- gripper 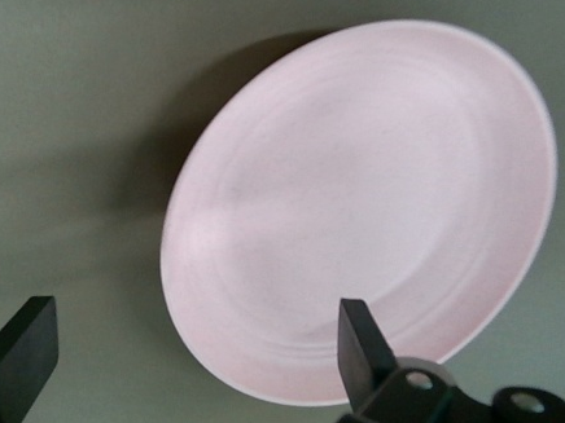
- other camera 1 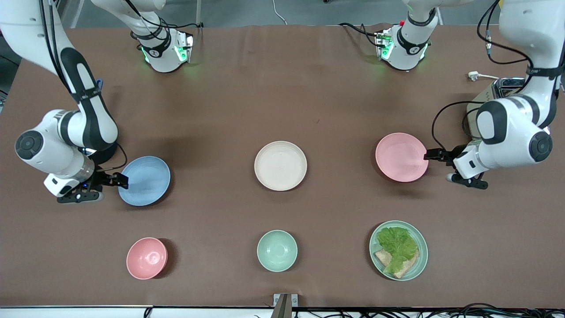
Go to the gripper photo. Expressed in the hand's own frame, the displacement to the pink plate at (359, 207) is 77 millimeters right, 20 millimeters up and 94 millimeters forward.
